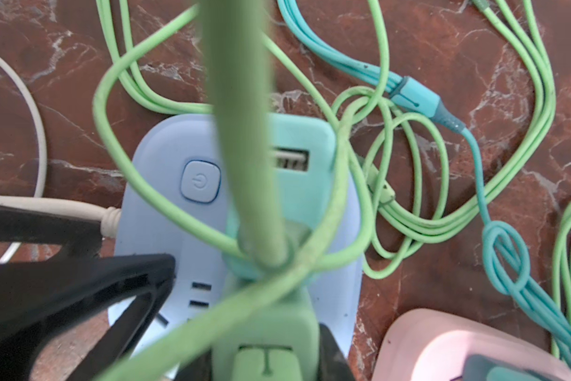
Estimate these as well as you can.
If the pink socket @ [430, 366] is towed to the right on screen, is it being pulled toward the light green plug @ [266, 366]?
No
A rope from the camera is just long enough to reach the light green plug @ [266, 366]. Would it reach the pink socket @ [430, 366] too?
No
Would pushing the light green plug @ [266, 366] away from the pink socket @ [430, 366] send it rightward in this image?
No
